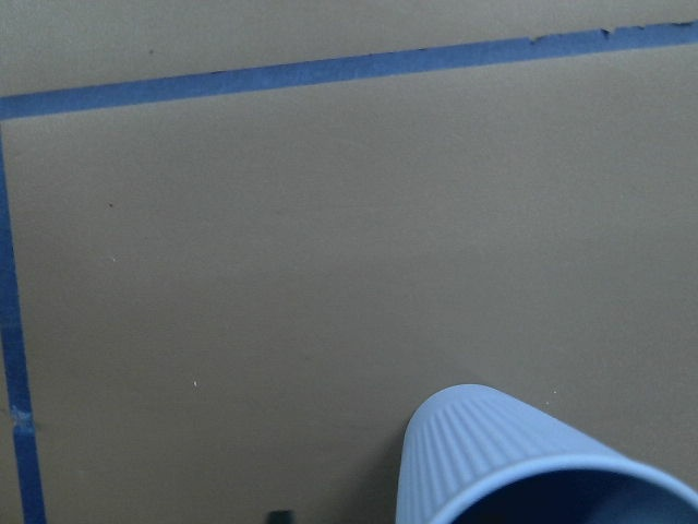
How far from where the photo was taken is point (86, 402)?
0.219m

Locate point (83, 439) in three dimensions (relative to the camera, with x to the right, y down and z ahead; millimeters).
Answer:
(-115, 76, 220)

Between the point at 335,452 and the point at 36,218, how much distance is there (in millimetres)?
163

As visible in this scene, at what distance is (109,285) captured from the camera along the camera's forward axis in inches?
8.60

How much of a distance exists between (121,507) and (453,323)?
16.4 centimetres

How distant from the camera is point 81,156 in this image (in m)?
0.218

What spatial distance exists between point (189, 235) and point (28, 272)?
0.072m

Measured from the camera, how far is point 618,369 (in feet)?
0.706

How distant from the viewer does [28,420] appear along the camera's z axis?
220 mm

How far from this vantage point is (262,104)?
21.6 cm

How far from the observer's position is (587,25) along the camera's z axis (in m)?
0.213

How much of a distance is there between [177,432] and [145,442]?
0.57 inches

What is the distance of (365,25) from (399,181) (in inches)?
2.66

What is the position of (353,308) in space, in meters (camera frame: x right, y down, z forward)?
(0.002, 0.019, 0.217)

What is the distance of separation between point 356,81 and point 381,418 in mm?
144

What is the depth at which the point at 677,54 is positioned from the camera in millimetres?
213

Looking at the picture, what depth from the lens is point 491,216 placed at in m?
0.215

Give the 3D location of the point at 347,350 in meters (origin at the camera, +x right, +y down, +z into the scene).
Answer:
(-0.001, 0.037, 0.217)
